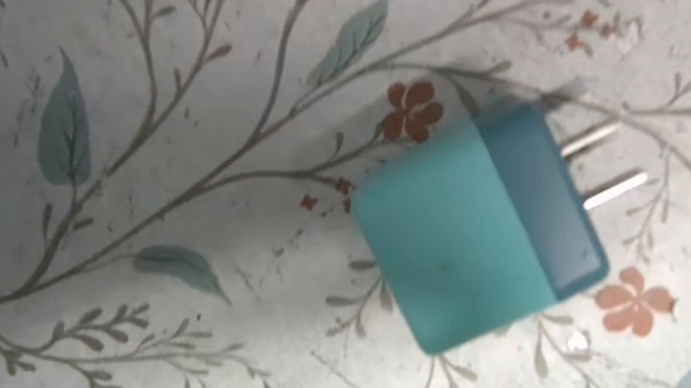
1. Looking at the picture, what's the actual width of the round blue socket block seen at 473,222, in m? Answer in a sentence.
To fit around the round blue socket block seen at 473,222, the fingers should spread 0.044 m.
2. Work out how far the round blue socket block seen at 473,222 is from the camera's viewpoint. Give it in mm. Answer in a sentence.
Along the camera's viewing axis, the round blue socket block seen at 473,222 is 126 mm out.
